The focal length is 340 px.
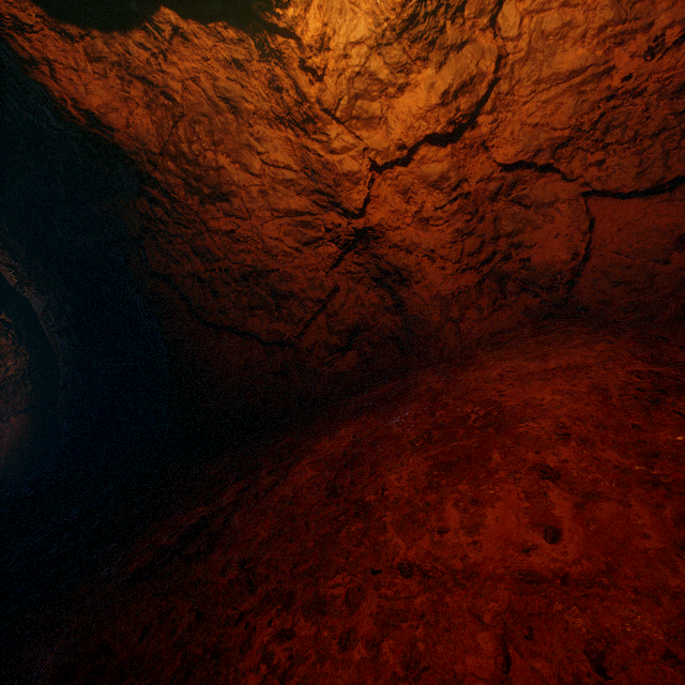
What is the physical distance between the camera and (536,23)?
304 cm

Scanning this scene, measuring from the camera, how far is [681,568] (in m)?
1.19

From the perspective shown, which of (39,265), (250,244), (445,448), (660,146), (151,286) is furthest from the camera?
(39,265)

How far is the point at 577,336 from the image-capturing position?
2912mm

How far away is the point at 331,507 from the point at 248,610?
0.71m

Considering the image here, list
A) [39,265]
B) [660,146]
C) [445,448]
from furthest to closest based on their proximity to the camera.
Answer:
[39,265]
[660,146]
[445,448]

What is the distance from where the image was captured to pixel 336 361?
172 inches

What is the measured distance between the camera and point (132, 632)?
1.78 metres

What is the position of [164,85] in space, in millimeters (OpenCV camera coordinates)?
(-1907, -2755, 3666)

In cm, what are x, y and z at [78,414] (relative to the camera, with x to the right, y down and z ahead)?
(-459, 126, 596)

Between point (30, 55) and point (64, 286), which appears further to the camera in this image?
point (64, 286)

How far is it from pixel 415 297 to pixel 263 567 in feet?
10.3

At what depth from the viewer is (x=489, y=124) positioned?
11.3ft

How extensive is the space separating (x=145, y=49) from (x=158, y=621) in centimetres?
477

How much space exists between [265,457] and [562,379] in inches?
102

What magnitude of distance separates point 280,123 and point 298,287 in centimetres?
186

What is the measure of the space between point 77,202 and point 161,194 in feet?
6.03

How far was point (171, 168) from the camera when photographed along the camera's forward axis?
405 cm

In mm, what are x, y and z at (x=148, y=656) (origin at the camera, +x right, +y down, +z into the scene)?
(-923, 1492, 1627)

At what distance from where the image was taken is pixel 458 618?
128 centimetres

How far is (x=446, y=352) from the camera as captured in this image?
3.89 m

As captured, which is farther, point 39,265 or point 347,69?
point 39,265

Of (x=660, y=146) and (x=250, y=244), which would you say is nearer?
(x=660, y=146)
